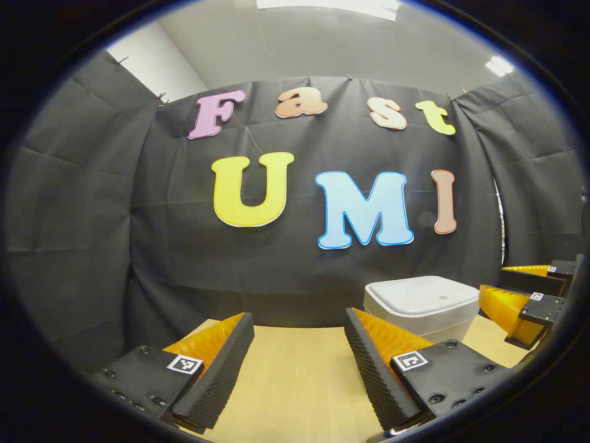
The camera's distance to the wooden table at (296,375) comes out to 38.2 centimetres.
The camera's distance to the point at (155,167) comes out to 76.5 centimetres.
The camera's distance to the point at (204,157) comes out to 77.6 centimetres.
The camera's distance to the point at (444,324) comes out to 22.4 centimetres.
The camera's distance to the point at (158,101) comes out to 84.4 centimetres.
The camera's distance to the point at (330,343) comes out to 56.1 centimetres.
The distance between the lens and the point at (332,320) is 72.6 centimetres.
